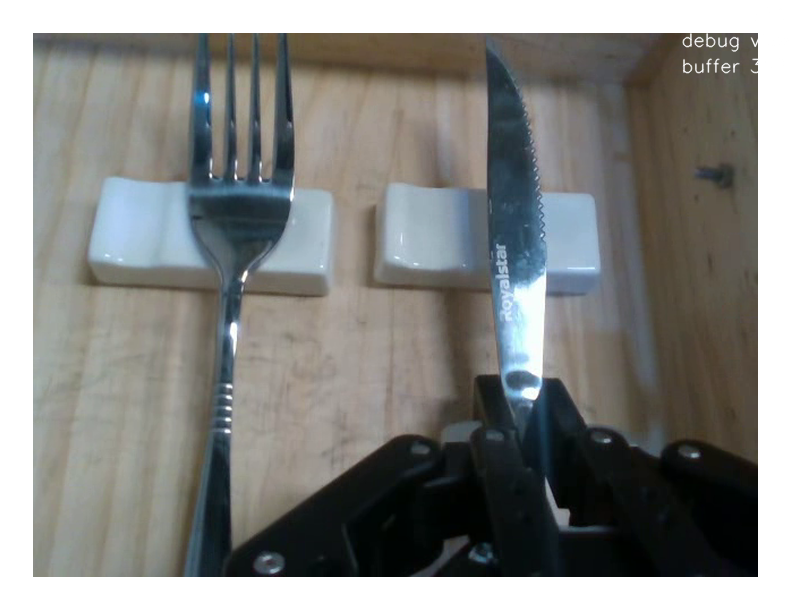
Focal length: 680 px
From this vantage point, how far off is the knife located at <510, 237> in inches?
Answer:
7.3 inches
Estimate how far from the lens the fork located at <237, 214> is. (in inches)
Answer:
8.5 inches
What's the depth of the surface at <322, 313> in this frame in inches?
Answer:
9.1 inches
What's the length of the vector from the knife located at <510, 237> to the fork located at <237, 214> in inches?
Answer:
3.4 inches
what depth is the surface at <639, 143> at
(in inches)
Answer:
10.4 inches
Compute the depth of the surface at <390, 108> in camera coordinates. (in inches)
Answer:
10.3 inches
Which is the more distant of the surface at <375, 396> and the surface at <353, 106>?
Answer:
the surface at <353, 106>
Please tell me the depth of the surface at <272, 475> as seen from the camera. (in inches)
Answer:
8.3 inches
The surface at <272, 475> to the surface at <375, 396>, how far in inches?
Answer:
1.6 inches
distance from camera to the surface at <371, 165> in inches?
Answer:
9.9 inches
